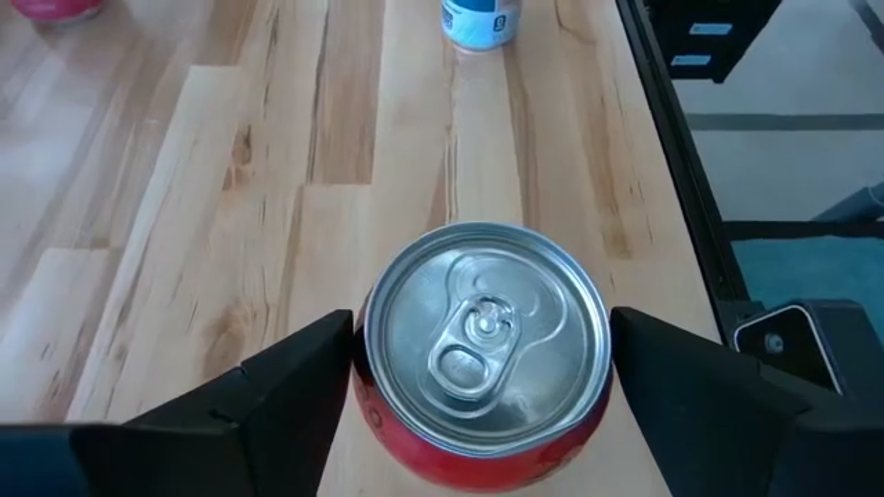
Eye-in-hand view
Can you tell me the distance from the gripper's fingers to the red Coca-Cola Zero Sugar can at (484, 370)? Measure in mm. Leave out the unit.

13

